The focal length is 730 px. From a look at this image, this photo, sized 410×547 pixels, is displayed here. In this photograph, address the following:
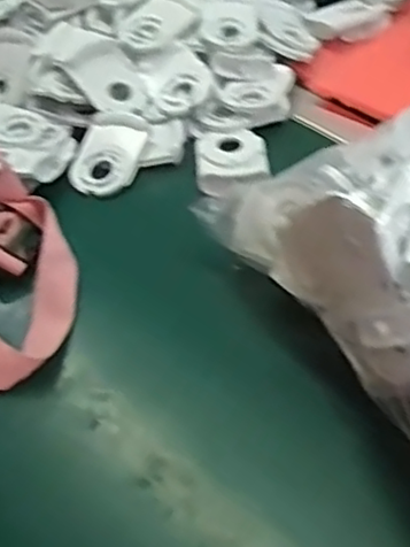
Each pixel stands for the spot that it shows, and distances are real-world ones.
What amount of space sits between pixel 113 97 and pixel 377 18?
0.292 m

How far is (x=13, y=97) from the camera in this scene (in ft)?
2.313

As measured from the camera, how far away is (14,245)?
563 mm

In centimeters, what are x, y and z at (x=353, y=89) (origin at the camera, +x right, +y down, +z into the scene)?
(14.2, -17.7, 70.3)

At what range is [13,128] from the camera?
67.5 centimetres

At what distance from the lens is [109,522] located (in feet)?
1.396

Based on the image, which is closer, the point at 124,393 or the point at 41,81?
the point at 124,393

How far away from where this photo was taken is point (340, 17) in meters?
0.758

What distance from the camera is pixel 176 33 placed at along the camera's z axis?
0.712 metres

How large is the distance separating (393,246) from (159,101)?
0.350m

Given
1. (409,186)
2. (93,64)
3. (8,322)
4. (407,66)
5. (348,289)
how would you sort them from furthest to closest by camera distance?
(407,66) → (93,64) → (8,322) → (348,289) → (409,186)

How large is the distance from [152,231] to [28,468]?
0.740 ft

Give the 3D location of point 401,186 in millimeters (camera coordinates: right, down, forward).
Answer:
(108, -48, 404)

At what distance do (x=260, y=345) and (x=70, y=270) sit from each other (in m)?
0.153

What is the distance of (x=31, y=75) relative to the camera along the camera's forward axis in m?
0.699

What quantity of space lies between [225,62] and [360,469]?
1.320 feet

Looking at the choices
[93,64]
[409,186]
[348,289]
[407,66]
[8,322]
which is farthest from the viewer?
[407,66]

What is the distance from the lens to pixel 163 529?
42.1 cm

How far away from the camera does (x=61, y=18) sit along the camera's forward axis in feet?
2.380

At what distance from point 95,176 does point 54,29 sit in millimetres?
178

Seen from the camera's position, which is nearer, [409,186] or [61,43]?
[409,186]

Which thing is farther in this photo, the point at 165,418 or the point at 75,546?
the point at 165,418

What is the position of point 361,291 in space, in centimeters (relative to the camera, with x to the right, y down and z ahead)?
(9.2, 1.0, 43.5)
